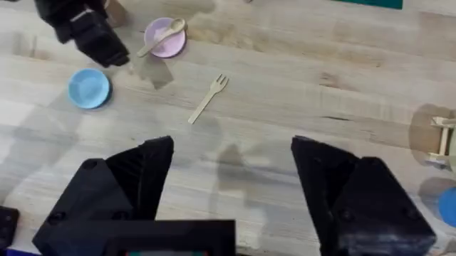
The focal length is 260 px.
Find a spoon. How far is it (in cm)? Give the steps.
Position in the image: (176, 27)
Edge pixels: (137, 52), (184, 20)
Size in pixels = sqrt((184 - 137)**2 + (52 - 20)**2) = 57 px
True size ~ 11.2 cm
Depth = focal length * true size / size in pixels = 260 * 11.2 / 57 = 51.1 cm
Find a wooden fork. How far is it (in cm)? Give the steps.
Position in the image: (219, 84)
Edge pixels: (189, 118), (226, 76)
Size in pixels = sqrt((226 - 189)**2 + (118 - 76)**2) = 56 px
True size ~ 10.7 cm
Depth = focal length * true size / size in pixels = 260 * 10.7 / 56 = 49.7 cm
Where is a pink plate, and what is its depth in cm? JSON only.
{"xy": [172, 45], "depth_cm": 50.4}
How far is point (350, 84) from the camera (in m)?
0.495
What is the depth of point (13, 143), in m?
0.498
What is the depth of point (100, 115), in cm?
49.9
